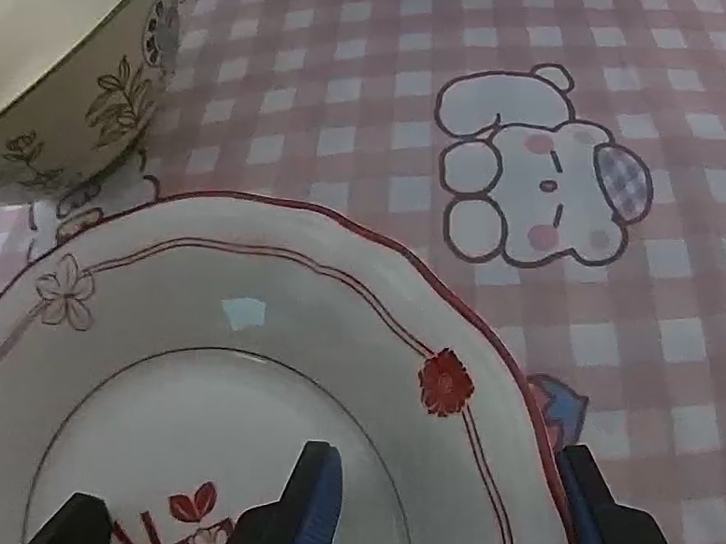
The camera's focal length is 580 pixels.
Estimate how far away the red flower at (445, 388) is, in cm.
11.4
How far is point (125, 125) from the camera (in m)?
0.15
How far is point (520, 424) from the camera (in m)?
0.11
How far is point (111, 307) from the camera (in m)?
0.14
